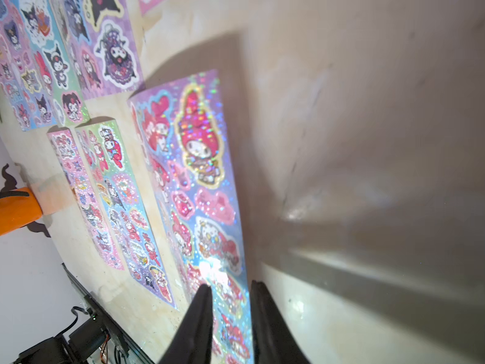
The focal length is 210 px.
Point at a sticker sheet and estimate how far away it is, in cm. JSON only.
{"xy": [100, 138], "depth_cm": 16.8}
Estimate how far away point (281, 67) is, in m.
0.067
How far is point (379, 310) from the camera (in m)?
0.074
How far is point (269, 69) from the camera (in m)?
0.069
